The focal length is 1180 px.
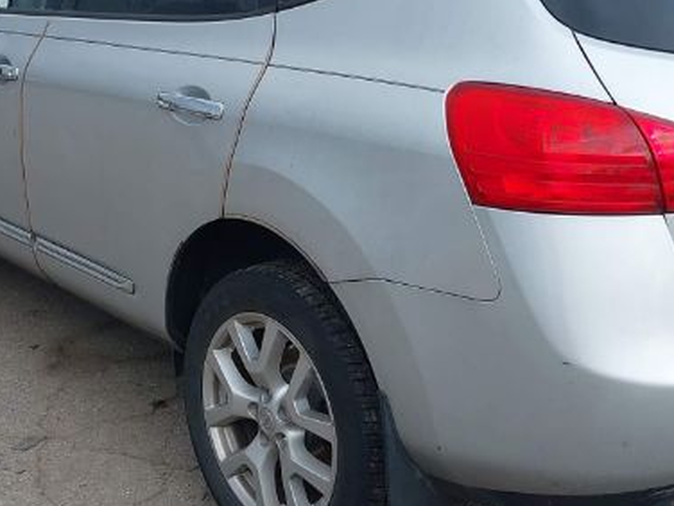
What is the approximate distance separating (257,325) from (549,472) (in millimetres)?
871

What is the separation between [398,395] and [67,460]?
1442mm

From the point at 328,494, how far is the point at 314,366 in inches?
12.2

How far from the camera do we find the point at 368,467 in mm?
2685

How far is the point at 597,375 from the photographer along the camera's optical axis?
2299mm

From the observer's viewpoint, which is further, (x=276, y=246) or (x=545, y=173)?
(x=276, y=246)

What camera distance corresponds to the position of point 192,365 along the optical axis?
10.5 feet

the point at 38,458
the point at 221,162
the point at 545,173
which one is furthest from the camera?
the point at 38,458

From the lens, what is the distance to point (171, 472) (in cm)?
353

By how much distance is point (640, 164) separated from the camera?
231 cm

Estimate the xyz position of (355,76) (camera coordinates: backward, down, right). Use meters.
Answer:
(-2.62, -0.40, 0.04)

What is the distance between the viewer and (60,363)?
14.0ft

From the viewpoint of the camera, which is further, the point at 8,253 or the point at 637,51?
the point at 8,253

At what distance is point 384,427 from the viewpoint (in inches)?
105

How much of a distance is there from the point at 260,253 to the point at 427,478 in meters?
0.76

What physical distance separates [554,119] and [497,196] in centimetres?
19

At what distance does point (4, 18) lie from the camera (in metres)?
3.87

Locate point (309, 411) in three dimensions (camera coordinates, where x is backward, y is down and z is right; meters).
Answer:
(-2.85, 0.38, -0.07)

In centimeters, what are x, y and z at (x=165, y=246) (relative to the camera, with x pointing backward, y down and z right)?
(-319, -2, -46)

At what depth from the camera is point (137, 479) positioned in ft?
11.5

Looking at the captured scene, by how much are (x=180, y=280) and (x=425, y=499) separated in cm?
95

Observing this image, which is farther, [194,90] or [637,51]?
[194,90]

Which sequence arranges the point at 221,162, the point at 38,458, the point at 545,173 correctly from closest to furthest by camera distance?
the point at 545,173, the point at 221,162, the point at 38,458
